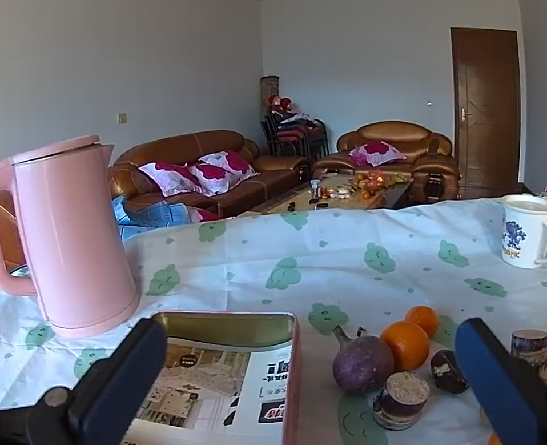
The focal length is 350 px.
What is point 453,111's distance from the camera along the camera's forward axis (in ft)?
12.220

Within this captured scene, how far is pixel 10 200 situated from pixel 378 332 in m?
1.439

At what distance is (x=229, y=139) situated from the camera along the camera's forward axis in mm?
3659

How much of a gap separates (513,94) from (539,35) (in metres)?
0.948

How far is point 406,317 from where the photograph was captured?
0.325 metres

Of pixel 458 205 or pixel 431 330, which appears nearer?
pixel 431 330

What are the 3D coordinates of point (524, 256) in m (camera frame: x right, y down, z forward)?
(0.367, 0.051, 0.416)

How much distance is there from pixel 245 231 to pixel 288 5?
15.733 feet

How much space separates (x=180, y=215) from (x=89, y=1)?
85.67 inches

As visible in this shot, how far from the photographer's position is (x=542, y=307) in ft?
1.051

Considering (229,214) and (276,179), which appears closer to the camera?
(229,214)

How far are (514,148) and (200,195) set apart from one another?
3.715 m

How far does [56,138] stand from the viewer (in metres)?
2.201

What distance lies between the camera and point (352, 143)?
3.961m

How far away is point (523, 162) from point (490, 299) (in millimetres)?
4307

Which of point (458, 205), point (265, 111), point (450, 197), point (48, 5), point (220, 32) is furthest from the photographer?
point (265, 111)

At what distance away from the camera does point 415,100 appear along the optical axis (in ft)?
12.771

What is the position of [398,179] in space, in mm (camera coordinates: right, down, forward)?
(974, -338, 2605)

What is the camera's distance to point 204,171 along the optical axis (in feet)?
9.211

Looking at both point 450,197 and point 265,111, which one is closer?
point 450,197

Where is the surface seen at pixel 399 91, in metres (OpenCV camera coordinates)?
(1.553, -1.646, 3.945)

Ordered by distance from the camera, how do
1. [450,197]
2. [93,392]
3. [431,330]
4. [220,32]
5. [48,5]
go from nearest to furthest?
[93,392]
[431,330]
[48,5]
[450,197]
[220,32]

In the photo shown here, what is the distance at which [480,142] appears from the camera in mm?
3696
